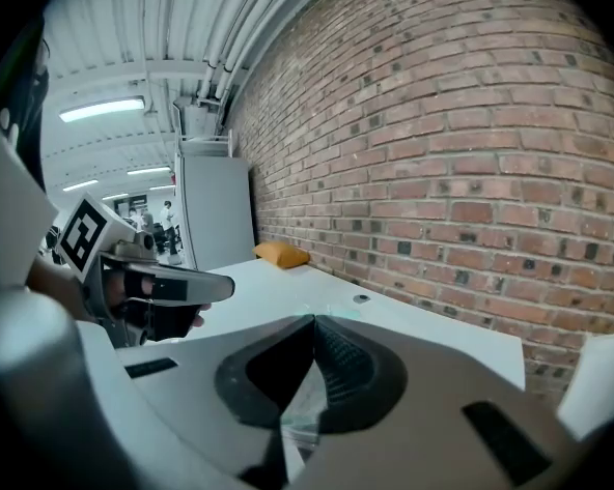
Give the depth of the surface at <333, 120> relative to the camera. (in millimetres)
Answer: approximately 516 mm
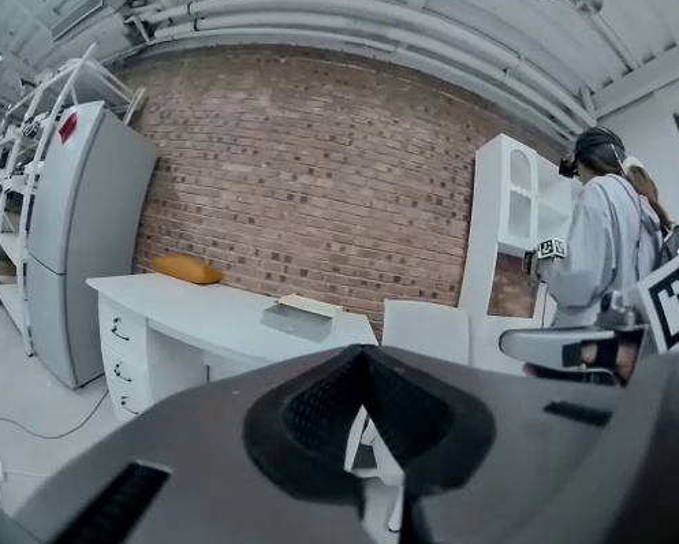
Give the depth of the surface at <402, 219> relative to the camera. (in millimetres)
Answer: approximately 1149 mm
